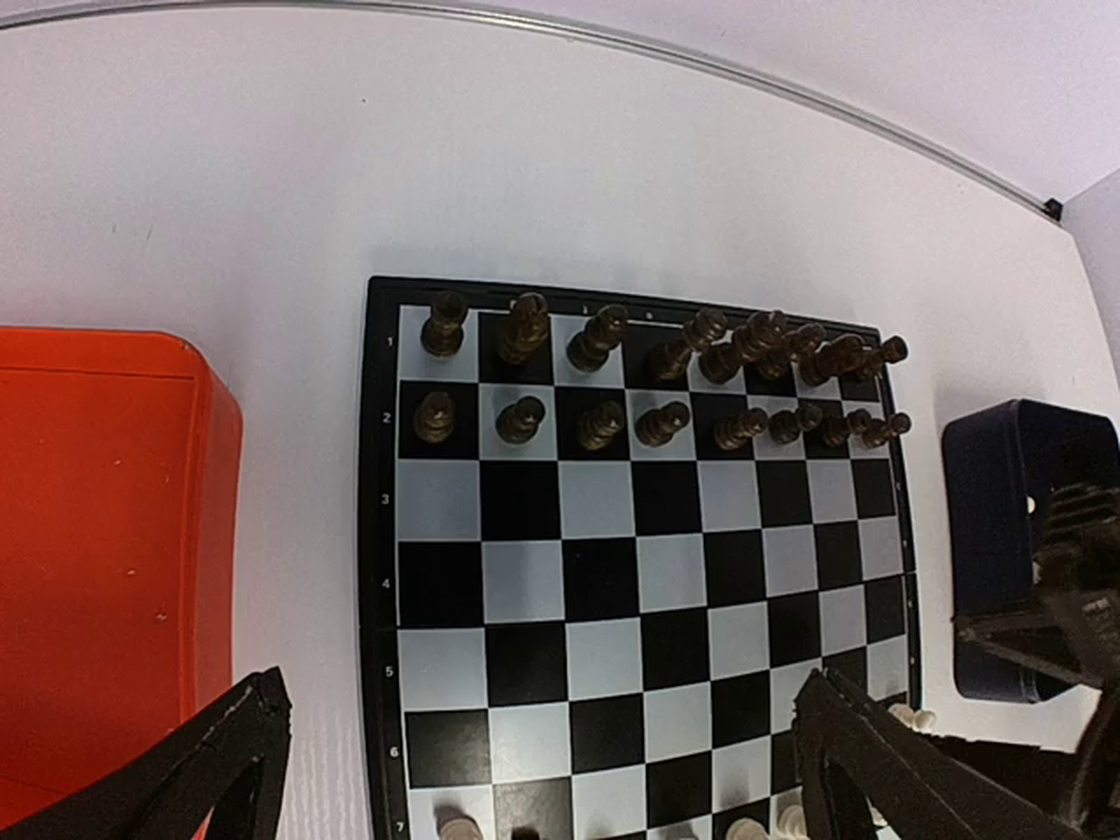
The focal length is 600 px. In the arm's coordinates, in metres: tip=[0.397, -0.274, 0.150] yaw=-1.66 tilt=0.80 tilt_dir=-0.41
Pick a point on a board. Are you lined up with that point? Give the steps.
Board: at (595, 578)
Where the gripper would land if lowered straight down: (438, 648)
Offset right in the picture: about 0.062 m
Offset up in the picture: about 0.028 m
Picture right, in the arm's axes = (cos(yaw), sin(yaw)) = (cos(-1.66), sin(-1.66)) = (-0.089, -0.996)
Picture up, in the arm's axes = (-sin(yaw), cos(yaw)) = (0.996, -0.089)
Move = offset right * picture right + offset up * picture up = 0.062 * (-0.089, -0.996) + 0.028 * (0.996, -0.089) = (0.022, -0.064) m
New position = tip + move = (0.397, -0.274) + (0.022, -0.064) = (0.419, -0.338) m
Distance to move = sqrt(0.022^2 + (-0.064)^2) = 0.068 m
Lined up (within 0.02 m)? 0.068 >= 0.02, so no
